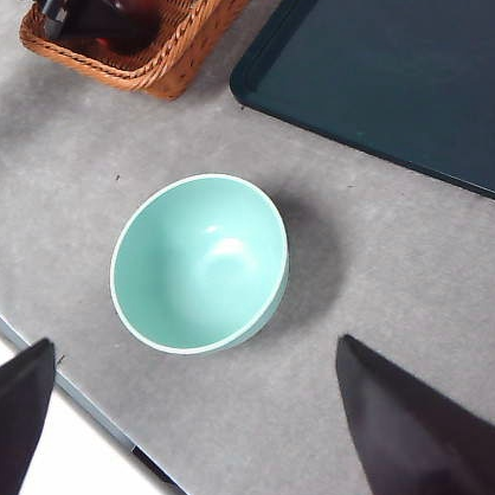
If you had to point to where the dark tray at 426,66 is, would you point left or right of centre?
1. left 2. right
2

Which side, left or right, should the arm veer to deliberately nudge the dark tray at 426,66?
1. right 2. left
1

